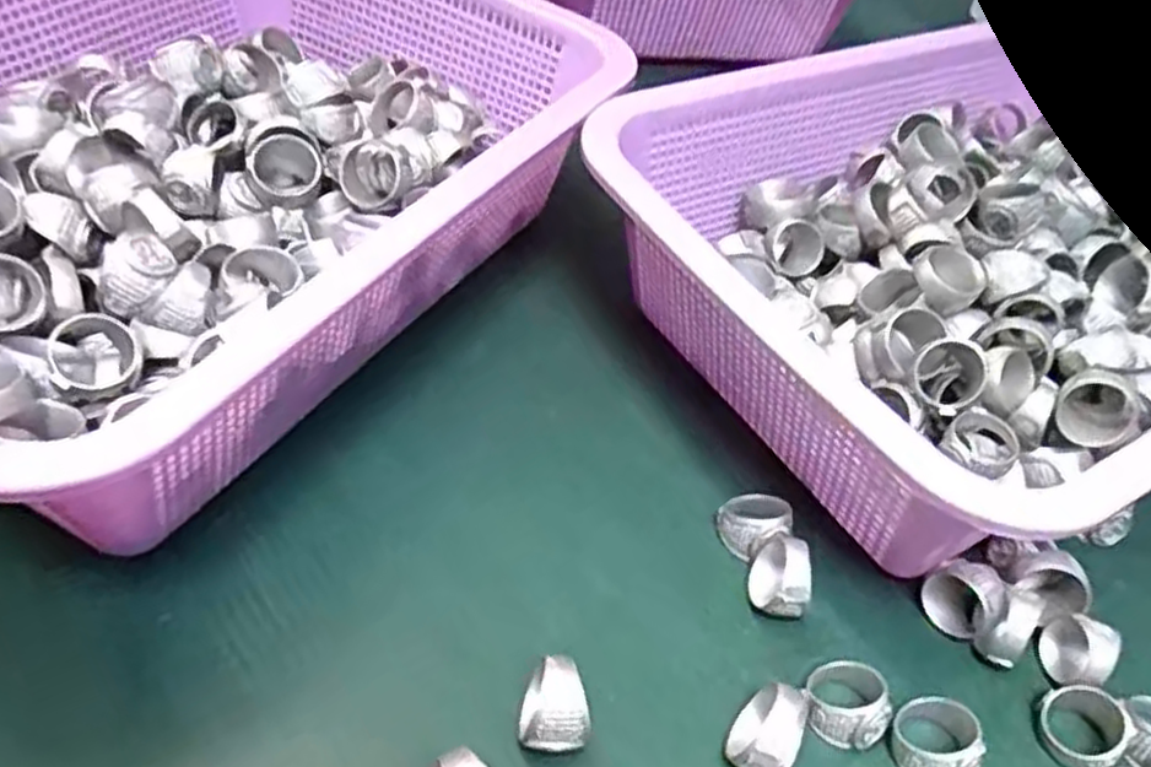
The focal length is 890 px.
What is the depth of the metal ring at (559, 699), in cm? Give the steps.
Opposite edges: (554, 655), (554, 755)
Real size ~ 2.8 cm
Size in pixels = 755 - 655 = 100 px
Distance = focal length * real size / size in pixels = 890 * 2.8 / 100 = 24.9 cm
